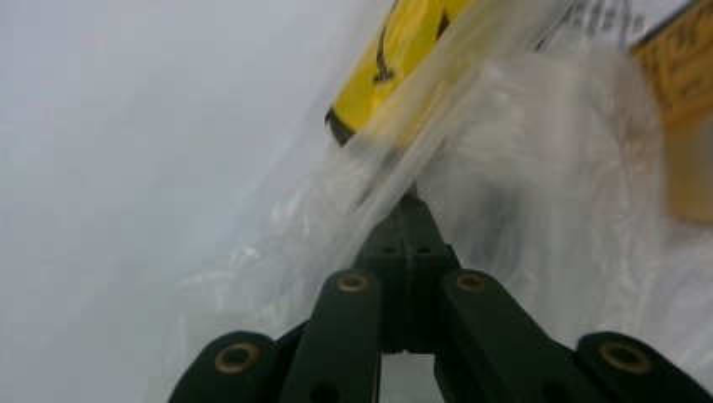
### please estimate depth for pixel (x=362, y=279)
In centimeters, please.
Around 7.5 centimeters.

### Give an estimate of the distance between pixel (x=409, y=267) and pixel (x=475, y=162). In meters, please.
~0.086 meters

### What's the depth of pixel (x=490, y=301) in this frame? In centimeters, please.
It's roughly 6.7 centimeters from the lens.

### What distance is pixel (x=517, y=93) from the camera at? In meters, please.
0.156 meters, roughly.

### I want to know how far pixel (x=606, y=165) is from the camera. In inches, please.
Maybe 6.3 inches.

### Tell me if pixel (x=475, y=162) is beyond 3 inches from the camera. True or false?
True

